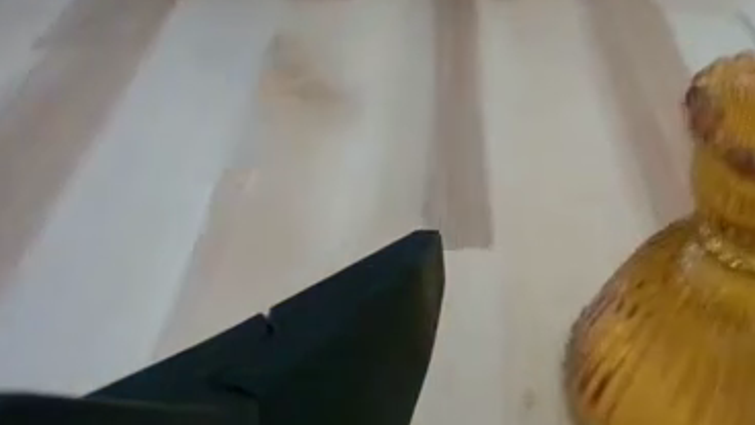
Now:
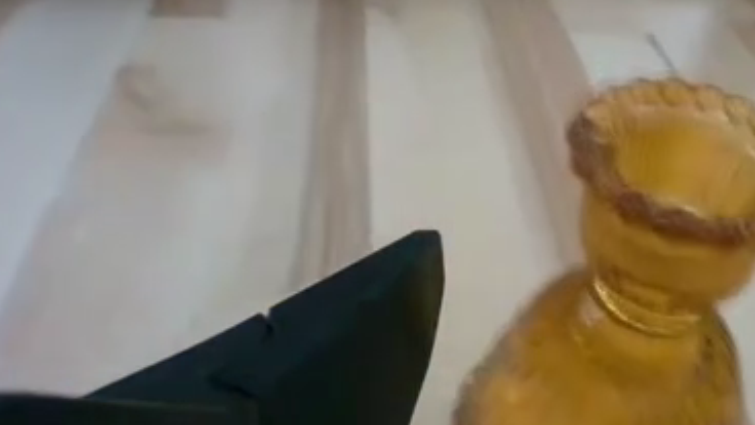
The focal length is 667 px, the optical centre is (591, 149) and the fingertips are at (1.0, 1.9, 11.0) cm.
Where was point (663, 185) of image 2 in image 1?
out of view
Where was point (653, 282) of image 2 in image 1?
[753, 227]
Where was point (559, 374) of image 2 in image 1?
[661, 311]
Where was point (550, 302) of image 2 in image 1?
[658, 248]
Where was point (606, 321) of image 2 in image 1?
[708, 263]
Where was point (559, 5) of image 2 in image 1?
out of view
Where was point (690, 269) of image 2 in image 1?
out of view
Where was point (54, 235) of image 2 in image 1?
[228, 189]
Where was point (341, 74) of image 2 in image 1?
[457, 50]
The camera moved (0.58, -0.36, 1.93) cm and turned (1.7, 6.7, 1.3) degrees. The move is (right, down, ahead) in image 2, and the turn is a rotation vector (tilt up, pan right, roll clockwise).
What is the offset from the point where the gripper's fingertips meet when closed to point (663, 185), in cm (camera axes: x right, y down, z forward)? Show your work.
Same point in image 1: out of view, so can't triangulate
Depth by eye ≈ 10.3 cm
Right of the camera = (x − centre x) × depth ÷ focal length = (663 − 591) × 10.3 ÷ 667 = 1.1 cm
Down from the camera = (y − centre y) × depth ÷ focal length = (185 − 149) × 10.3 ÷ 667 = 0.6 cm
Offset = (right, down, depth) − fingertips = (1.1, 0.6, 10.3) − (1.0, 1.9, 11.0) = (0.1, -1.3, -0.7) cm
Is that point where the fingertips would close? maybe
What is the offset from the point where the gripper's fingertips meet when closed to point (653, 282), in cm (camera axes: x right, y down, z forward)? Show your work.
Same point in image 1: (753, 227)
Lens distortion: small
Corrected for the turn = (753, 227) rotated by (-1.7, -6.7, -1.3) degrees = (675, 243)
Parallax in y = 243 − 282 = -39 px
Pixels from centre = 243 − 149 = 94 px
Depth = (focal length × move down − pixels from centre × move ahead) ÷ parallax = (667 × (-0.36) − 94 × 1.93) ÷ (-39) = (-240.12 − 181.42) ÷ (-39) = -421.54 ÷ (-39) = 10.8 cm
Right of the camera = (x − centre x) × depth ÷ focal length = (653 − 591) × 10.8 ÷ 667 = 1.0 cm
Down from the camera = (y − centre y) × depth ÷ focal length = (282 − 149) × 10.8 ÷ 667 = 2.2 cm
Offset = (right, down, depth) − fingertips = (1.0, 2.2, 10.8) − (1.0, 1.9, 11.0) = (0.0, 0.3, -0.2) cm
Is that point where the fingertips would close? yes
